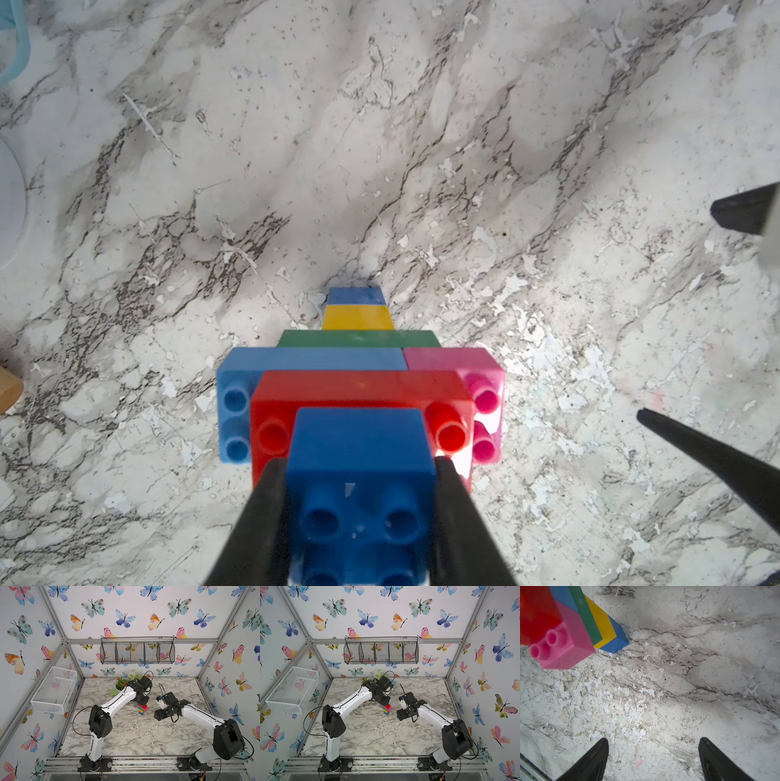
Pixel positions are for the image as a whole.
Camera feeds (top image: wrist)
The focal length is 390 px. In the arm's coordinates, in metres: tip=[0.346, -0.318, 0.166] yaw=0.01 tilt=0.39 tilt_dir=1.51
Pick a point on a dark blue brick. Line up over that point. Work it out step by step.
Dark blue brick: at (360, 508)
Where the gripper would land: (350, 475)
Error right in the image ≈ 0.001 m
Error up in the image ≈ 0.008 m (measured parallel to the ground, though from here the point appears below the landing spot)
Image right, in the arm's axes = (cos(yaw), sin(yaw)) = (cos(0.01), sin(0.01)) = (1.000, 0.010)
Image up, in the arm's axes = (-sin(yaw), cos(yaw)) = (-0.010, 1.000)
Move = error right × image right + error up × image up = 0.001 × (1.000, 0.010) + 0.008 × (-0.010, 1.000) = (0.001, 0.008) m
New position = tip + move = (0.346, -0.318) + (0.001, 0.008) = (0.347, -0.310) m
Distance to move = √(0.001² + 0.008²) = 0.008 m
Lined up before the move (within 0.02 m)? 0.008 < 0.02, so yes
